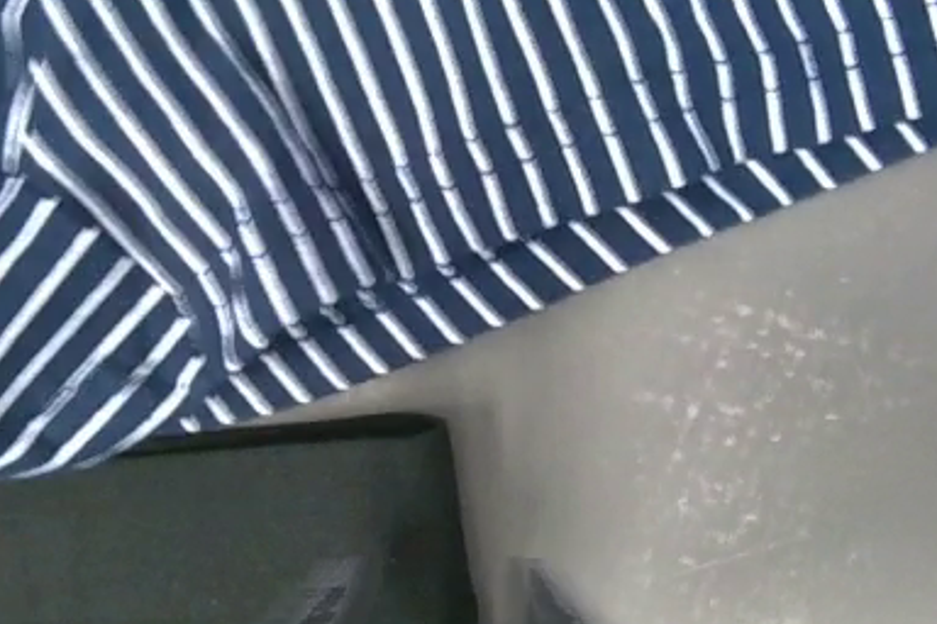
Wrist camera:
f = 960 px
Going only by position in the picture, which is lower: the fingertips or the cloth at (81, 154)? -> In the picture, the fingertips appear lower than the cloth at (81, 154).
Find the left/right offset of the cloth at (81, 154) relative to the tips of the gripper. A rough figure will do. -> Approximately 5 cm left.
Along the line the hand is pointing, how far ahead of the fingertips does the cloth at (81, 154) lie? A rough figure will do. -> 4 cm.
